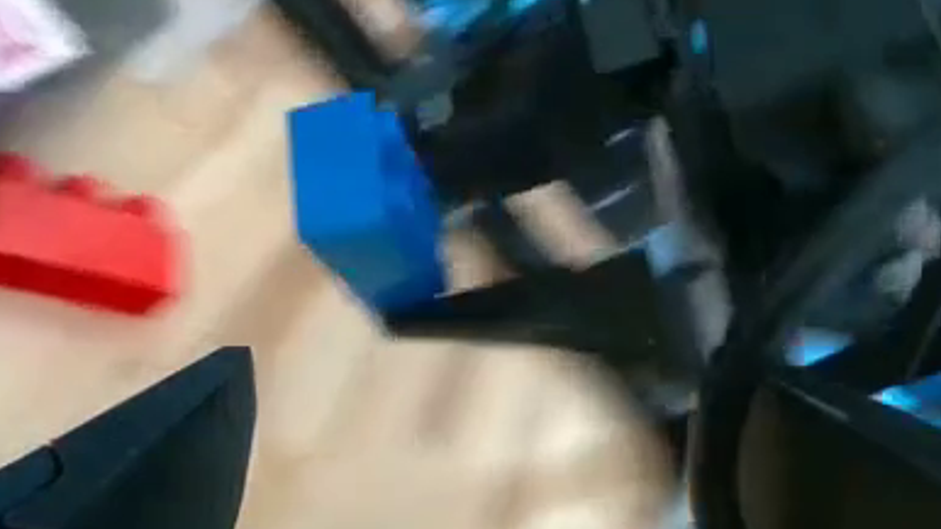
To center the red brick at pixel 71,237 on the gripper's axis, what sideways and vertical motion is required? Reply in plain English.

It's 166 millimetres to the left and 61 millimetres down in the gripper's frame.

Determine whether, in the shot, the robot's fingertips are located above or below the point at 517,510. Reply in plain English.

The robot's fingertips appear above the point at 517,510 in the shot.

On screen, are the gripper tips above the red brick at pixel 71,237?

No.

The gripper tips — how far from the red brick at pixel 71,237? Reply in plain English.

Distance from the fingertips to the red brick at pixel 71,237: 294 millimetres.

